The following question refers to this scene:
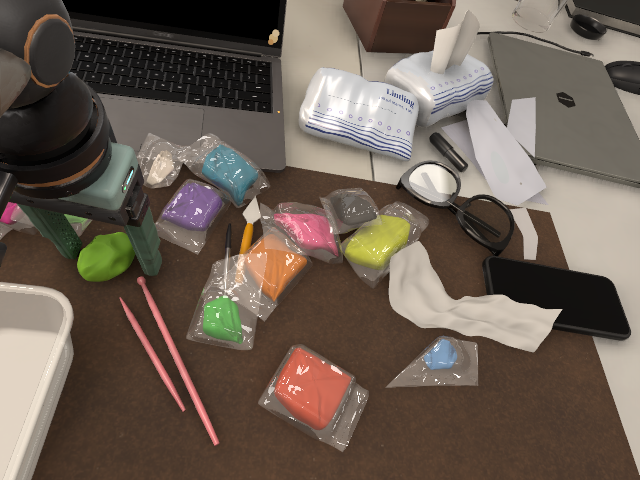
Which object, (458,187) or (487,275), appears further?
(458,187)

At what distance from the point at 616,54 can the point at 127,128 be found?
0.877m

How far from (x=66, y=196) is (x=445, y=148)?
44.6 centimetres

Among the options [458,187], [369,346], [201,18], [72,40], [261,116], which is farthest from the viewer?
[201,18]

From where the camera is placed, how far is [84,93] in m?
0.233

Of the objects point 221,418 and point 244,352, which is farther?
point 244,352

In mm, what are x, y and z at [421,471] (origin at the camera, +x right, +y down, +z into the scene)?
(79, 179, 365)

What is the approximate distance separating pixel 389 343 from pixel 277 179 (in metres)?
0.213

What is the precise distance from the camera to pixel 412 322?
0.443 m

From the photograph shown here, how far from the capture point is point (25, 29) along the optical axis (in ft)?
0.614

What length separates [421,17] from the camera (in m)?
0.683

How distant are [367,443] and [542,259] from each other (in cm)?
29.7

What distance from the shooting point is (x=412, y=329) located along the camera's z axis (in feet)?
1.438

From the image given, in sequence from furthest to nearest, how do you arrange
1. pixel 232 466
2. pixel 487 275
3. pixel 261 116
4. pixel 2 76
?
1. pixel 261 116
2. pixel 487 275
3. pixel 232 466
4. pixel 2 76

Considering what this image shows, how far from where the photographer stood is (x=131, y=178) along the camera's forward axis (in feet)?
0.983

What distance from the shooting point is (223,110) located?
0.550 m

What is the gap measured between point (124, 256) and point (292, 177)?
202mm

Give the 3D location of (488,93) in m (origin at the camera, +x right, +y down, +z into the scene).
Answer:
(0.254, -0.220, 0.709)

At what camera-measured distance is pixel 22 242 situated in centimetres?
41.0

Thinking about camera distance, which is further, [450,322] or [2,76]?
[450,322]

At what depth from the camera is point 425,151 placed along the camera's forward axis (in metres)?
0.598

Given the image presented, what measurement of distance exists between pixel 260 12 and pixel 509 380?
0.521 metres

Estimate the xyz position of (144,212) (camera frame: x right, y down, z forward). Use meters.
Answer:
(-0.122, -0.019, 0.327)
